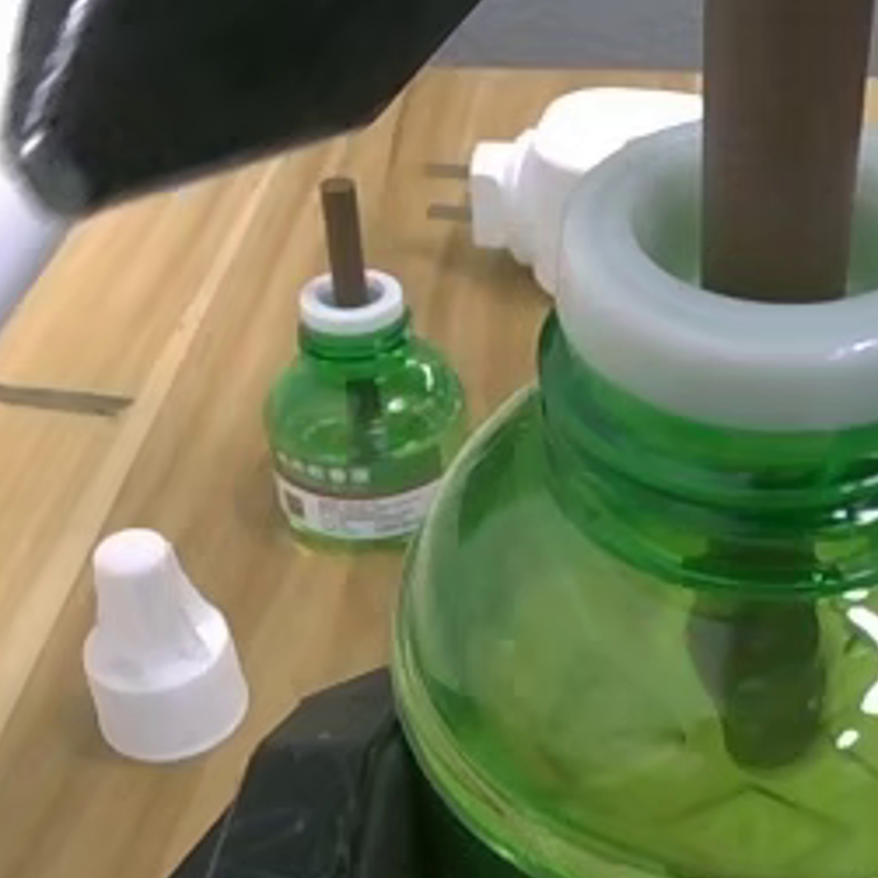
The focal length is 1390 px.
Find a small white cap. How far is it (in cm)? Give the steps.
Location: (155, 648)
Endpoints: (126, 528), (187, 758)
Span in pixels = sqrt((187 - 126)**2 + (758 - 528)**2) = 238 px
Actual span ~ 4.4 cm
Depth = focal length * actual span / span in pixels = 1390 * 4.4 / 238 = 25.7 cm
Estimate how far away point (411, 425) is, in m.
0.295
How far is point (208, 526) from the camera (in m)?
0.313
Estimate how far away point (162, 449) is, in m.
0.338
